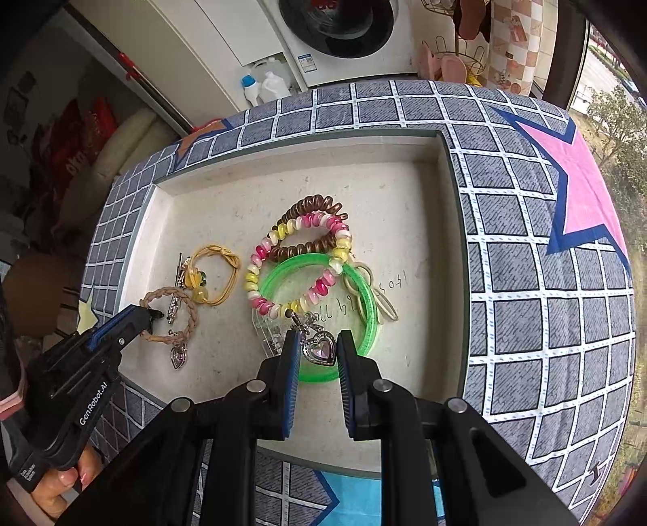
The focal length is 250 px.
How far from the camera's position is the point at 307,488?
0.422 ft

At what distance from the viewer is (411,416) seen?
0.197 feet

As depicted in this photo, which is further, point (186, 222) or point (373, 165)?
point (186, 222)

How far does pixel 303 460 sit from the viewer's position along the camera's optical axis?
108 millimetres

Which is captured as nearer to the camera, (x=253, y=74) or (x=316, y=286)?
(x=316, y=286)

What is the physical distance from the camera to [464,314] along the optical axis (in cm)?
10.6

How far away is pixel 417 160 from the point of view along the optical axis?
16.4 cm

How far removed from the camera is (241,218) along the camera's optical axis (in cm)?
20.3

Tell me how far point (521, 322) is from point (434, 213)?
3.72 inches

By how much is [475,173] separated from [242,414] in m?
0.207

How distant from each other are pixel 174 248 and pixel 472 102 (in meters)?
0.338

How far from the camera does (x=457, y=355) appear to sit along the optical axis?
10.8cm

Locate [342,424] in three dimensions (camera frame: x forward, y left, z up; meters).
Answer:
(0.135, -0.016, -0.092)

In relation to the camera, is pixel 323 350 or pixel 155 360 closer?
pixel 323 350

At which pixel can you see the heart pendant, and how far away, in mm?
(321, 347), 129 mm

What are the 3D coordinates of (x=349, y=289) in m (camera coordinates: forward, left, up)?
(0.150, -0.020, -0.008)

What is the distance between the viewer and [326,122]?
0.685 feet

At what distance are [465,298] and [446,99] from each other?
0.204m
